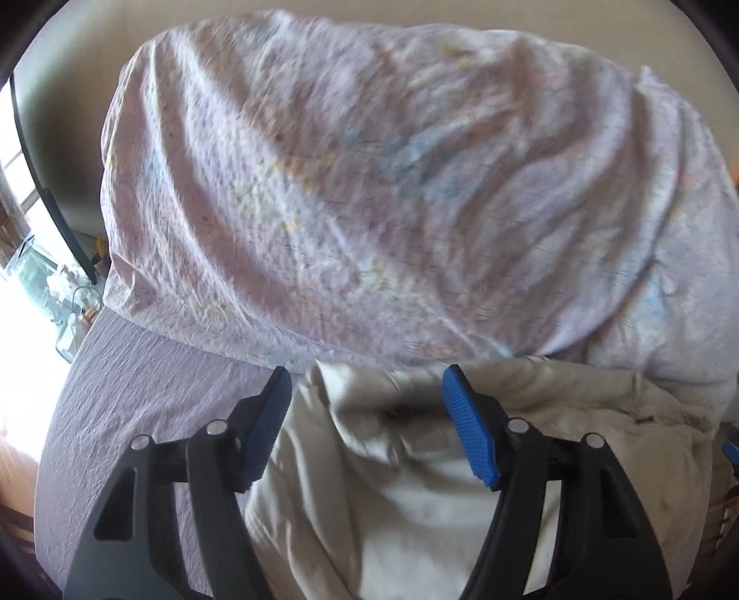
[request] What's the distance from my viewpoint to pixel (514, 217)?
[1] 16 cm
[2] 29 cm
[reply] [1]
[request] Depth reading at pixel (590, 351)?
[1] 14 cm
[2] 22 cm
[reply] [2]
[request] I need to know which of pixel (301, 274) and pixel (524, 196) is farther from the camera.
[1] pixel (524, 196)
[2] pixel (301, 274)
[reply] [2]
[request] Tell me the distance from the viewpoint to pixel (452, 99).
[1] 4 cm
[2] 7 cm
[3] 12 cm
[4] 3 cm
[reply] [3]
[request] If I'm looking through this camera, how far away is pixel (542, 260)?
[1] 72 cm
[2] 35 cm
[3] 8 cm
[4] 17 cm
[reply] [4]
